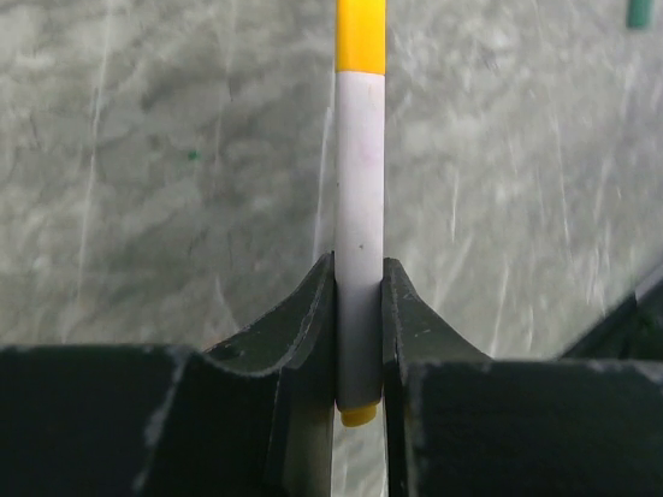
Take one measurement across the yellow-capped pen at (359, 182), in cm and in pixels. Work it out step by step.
True span: about 1.1 cm
Edges: (339, 182), (383, 183)
Span in the image = sqrt((383 - 339)^2 + (183 - 182)^2) = 44 px
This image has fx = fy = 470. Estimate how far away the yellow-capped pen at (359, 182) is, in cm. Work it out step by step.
Depth = focal length * true span / span in the image = 470 * 1.1 / 44 = 11.8 cm
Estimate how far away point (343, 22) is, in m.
0.110
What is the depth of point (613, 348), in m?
0.348
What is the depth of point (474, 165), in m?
0.235
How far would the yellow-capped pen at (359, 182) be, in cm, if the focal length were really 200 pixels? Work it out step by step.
Depth = focal length * true span / span in the image = 200 * 1.1 / 44 = 5.0 cm
